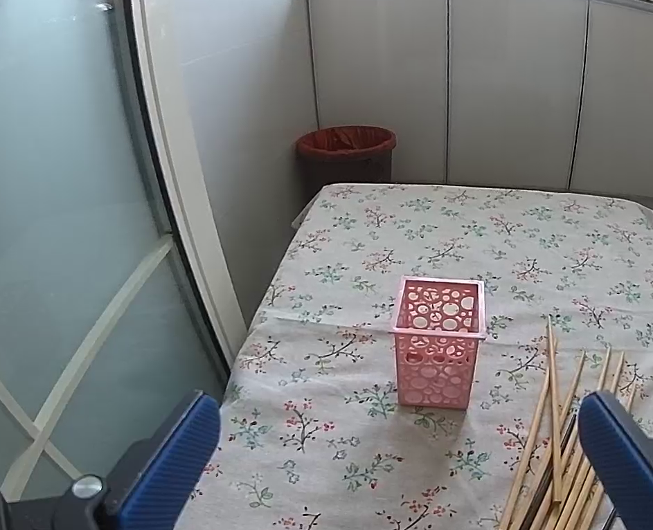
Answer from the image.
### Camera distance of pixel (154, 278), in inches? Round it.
Roughly 17 in

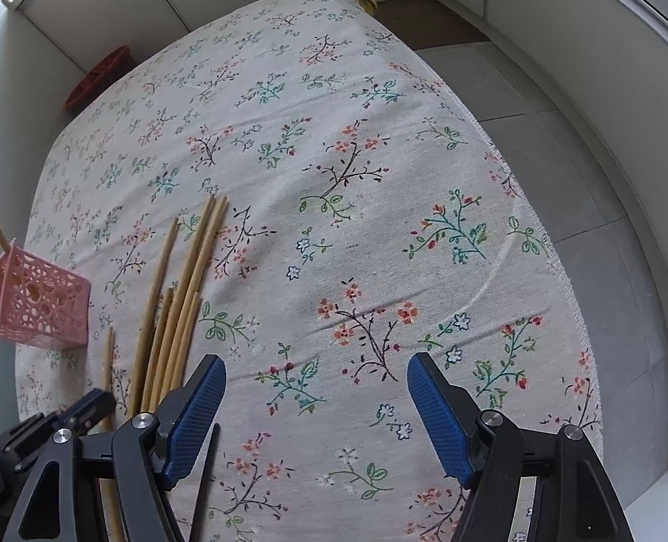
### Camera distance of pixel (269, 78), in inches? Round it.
Roughly 10 in

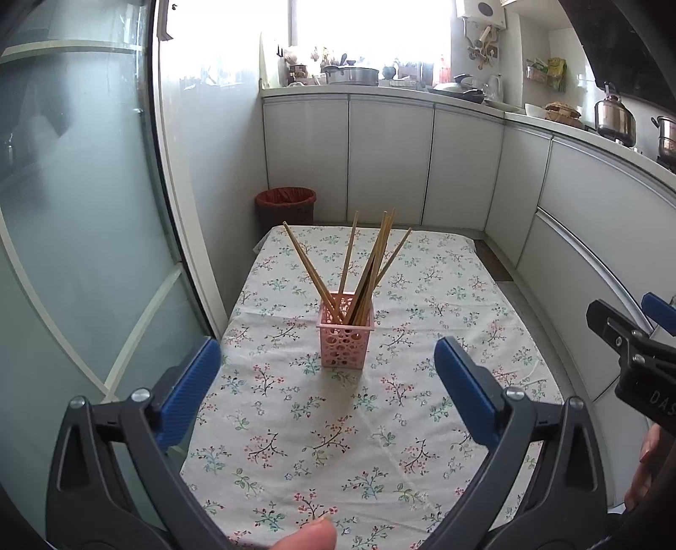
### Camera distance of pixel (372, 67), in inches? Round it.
Roughly 52 in

